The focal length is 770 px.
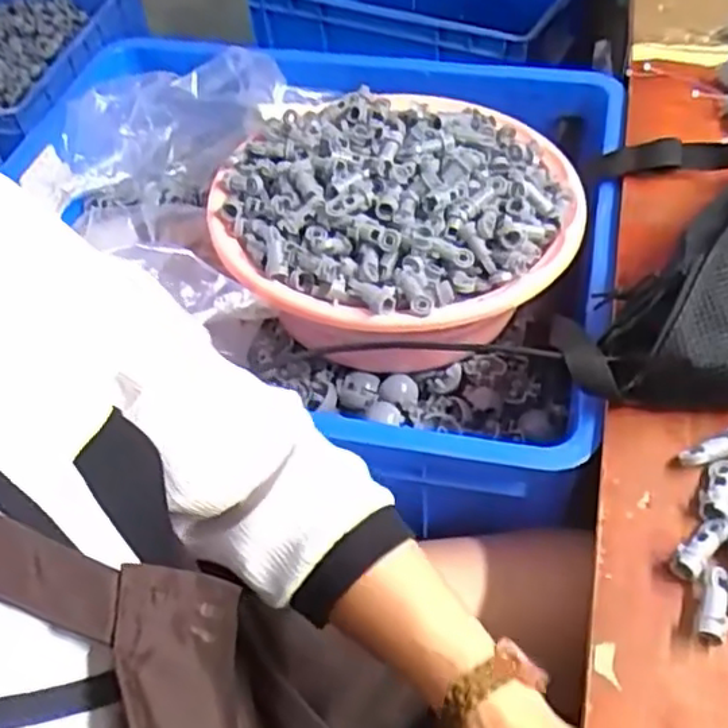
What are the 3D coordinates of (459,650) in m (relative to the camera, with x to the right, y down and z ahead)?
(0.045, 0.136, 0.364)

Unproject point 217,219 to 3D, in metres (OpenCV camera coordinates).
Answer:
(-0.136, -0.135, 0.715)

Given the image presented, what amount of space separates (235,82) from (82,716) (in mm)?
898

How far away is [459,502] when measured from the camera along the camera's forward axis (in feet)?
1.952

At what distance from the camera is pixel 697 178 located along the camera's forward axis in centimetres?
70.8

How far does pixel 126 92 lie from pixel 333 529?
0.830m

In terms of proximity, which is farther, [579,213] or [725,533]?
[579,213]

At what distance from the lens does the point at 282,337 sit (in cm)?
76.5

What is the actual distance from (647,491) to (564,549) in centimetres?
9.7

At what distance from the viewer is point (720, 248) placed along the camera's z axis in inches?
20.20

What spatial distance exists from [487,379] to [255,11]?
154.0 centimetres

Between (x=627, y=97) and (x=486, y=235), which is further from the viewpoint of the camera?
(x=627, y=97)

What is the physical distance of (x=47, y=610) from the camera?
0.236m

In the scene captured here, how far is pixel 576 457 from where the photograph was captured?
527 mm

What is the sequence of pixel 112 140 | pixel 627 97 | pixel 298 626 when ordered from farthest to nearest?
pixel 112 140 > pixel 627 97 > pixel 298 626

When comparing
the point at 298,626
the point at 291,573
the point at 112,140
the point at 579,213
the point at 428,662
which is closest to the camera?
the point at 428,662

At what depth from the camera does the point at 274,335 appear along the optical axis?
77.1cm

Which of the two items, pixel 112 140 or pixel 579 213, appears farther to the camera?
pixel 112 140

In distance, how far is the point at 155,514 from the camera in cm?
29.3

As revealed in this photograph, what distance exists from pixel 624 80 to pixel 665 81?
2.23 inches

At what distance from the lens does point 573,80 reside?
2.958 feet

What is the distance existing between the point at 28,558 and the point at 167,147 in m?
0.861

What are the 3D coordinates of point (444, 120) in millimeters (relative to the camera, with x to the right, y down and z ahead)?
(83, -252, 797)
